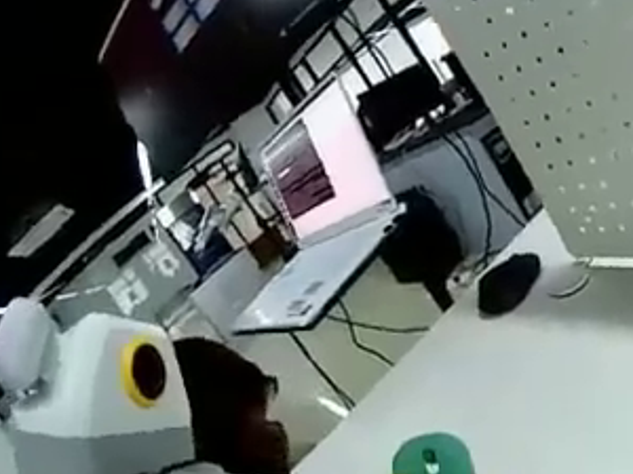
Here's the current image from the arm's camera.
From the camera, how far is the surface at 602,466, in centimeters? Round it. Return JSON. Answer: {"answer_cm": 22}
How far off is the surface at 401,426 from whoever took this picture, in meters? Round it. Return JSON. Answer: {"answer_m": 0.42}
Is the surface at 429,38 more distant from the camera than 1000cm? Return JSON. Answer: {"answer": false}
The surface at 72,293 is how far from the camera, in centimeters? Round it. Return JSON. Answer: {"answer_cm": 556}
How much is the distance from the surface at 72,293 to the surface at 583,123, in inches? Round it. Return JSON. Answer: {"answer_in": 254}
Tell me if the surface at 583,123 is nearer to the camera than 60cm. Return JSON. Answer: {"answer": true}
